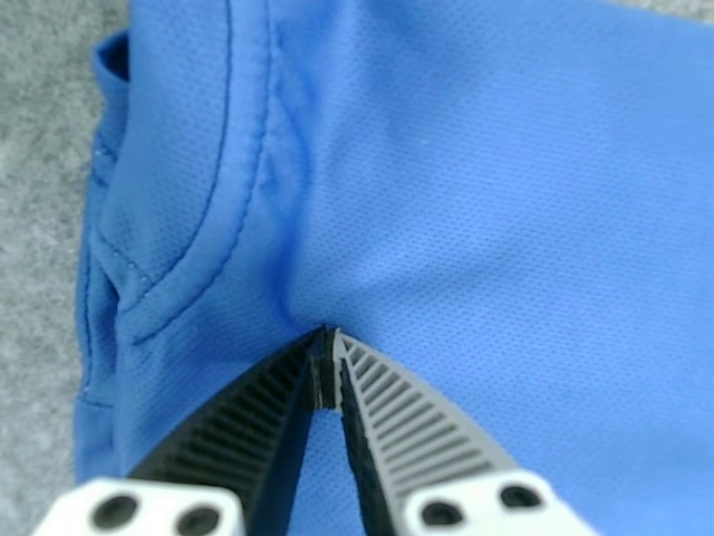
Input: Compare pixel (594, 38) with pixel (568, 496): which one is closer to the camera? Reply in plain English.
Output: Looking at pixel (594, 38) and pixel (568, 496), the camera sits closer to pixel (594, 38).
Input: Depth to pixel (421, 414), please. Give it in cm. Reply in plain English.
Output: From the lens, pixel (421, 414) is about 9.3 centimetres away.
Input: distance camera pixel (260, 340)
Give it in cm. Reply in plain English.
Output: The camera sees pixel (260, 340) at a depth of 13.3 centimetres.
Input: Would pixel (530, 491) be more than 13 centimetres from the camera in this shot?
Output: nope
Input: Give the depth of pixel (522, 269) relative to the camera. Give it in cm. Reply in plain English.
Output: Pixel (522, 269) has a depth from the camera of 13.5 centimetres.
